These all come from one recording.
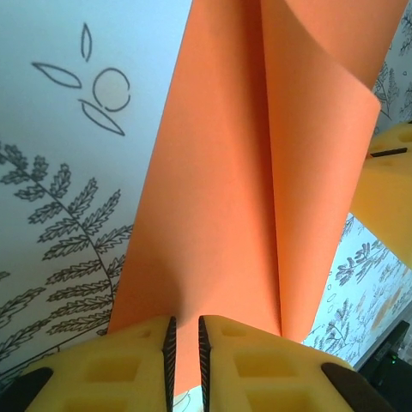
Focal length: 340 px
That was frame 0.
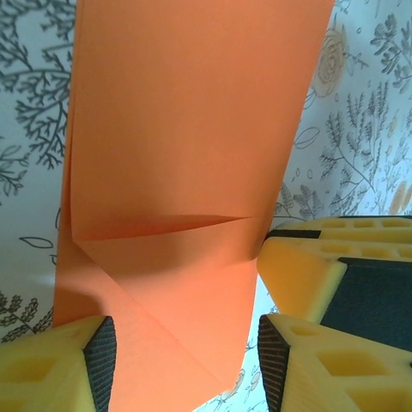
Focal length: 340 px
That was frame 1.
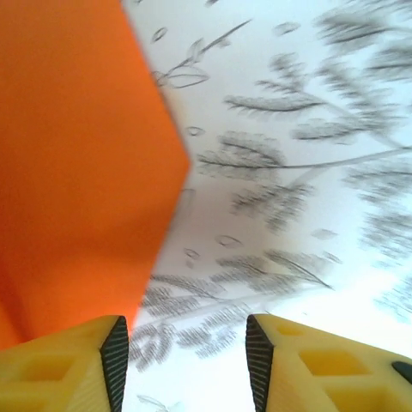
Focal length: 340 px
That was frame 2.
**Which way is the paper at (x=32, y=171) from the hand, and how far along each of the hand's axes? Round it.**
2 inches to the left; 1 inch up; 2 inches forward

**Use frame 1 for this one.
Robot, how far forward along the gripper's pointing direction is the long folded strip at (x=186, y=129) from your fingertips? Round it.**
About 1 inch

